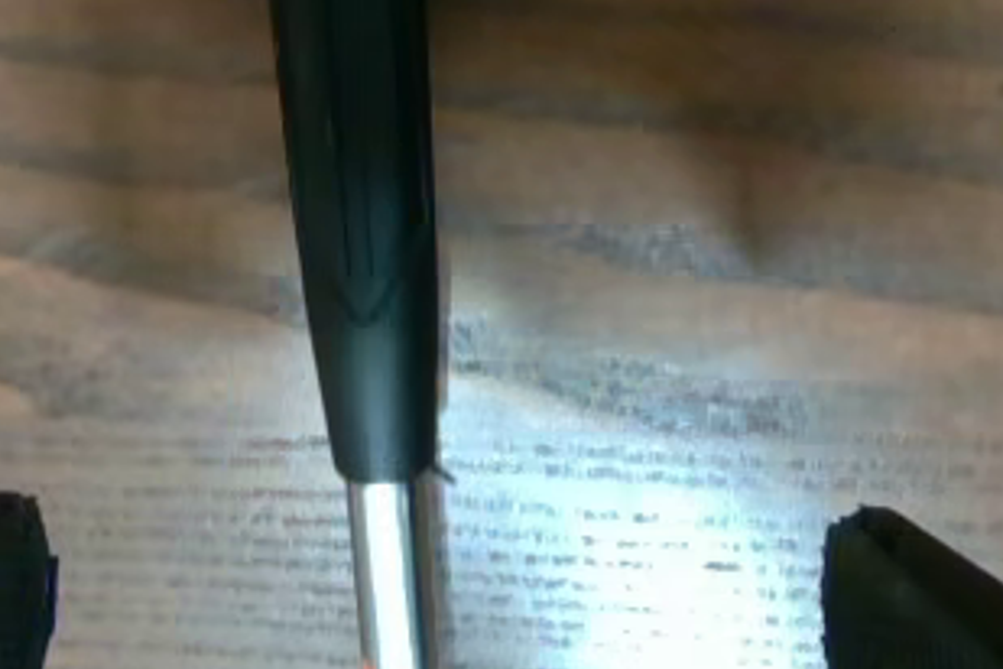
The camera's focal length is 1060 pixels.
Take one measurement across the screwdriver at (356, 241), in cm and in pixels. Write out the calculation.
True span ≈ 1.5 cm
Edges: (301, 244), (434, 237)
Span in the image = √((434 - 301)² + (244 - 237)²) = 133 px
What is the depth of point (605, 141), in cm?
12.0
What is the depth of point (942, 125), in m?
0.117
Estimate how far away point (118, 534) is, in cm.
13.8
